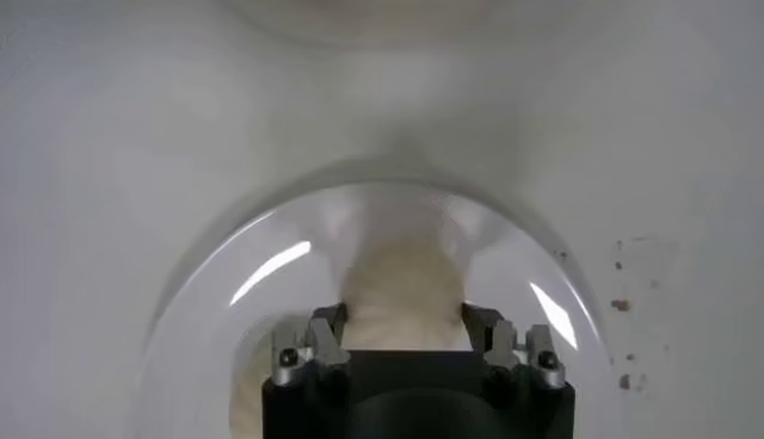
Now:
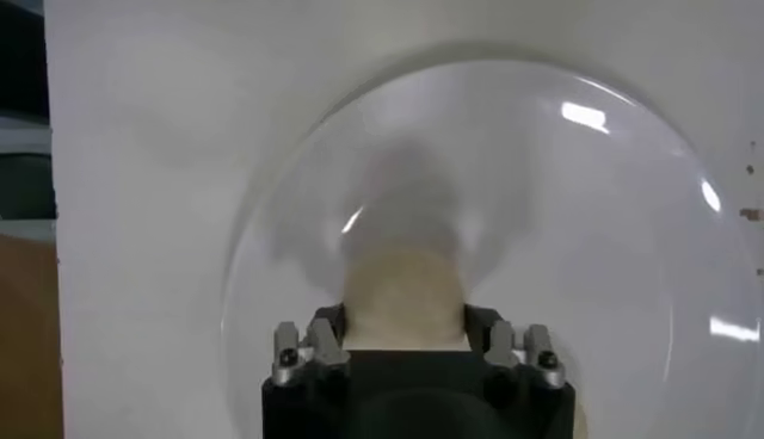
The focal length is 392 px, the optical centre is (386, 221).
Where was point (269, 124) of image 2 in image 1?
[185, 232]
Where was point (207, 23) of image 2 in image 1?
[137, 147]
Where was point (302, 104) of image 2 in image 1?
[214, 215]
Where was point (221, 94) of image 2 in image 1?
[146, 207]
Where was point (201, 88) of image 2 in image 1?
[129, 202]
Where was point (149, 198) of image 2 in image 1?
[79, 294]
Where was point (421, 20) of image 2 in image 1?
[317, 146]
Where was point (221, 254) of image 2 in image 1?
[139, 343]
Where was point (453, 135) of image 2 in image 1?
[334, 246]
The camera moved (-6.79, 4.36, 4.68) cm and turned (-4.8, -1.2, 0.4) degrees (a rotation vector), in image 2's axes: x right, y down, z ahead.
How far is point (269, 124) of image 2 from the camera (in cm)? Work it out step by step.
Match in image 1: (185, 232)
Lens distortion: small
Corrected for the turn = (185, 232) rotated by (4.8, 1.2, -0.4) degrees = (195, 201)
Disparity in y = 201 - 124 = 77 px
Pixels from centre = 201 - 221 = -20 px
Depth = (focal length × move down - pixels from centre × move ahead) / disparity = (392 × 4.36 - (-20) × 4.68) / 77 = (1709.12 - (-93.6)) / 77 = 1802.72 / 77 = 23.4 cm
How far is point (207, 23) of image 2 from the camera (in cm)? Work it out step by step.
Match in image 1: (137, 147)
Lens distortion: small
Corrected for the turn = (137, 147) rotated by (4.8, 1.2, -0.4) degrees = (143, 115)
Disparity in y = 115 - 23 = 92 px
Pixels from centre = 115 - 221 = -106 px
Depth = (focal length × move down - pixels from centre × move ahead) / disparity = (392 × 4.36 - (-106) × 4.68) / 92 = (1709.12 - (-496.08)) / 92 = 2205.2 / 92 = 24.0 cm
